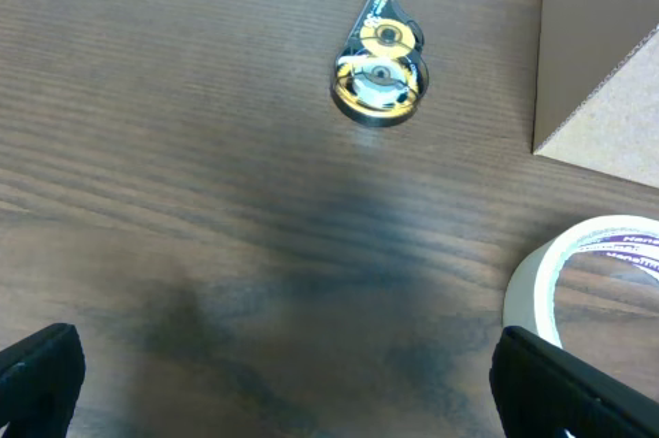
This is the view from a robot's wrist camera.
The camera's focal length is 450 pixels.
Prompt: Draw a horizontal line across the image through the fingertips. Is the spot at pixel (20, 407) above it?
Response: No.

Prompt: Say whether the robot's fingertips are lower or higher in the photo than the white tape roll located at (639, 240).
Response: The robot's fingertips are lower in the photo.

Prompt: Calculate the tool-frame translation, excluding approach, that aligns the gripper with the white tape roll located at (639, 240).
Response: The gripper should go 14 cm to the right and 2 cm down.

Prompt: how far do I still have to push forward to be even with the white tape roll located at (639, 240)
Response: 8 cm along the approach axis.

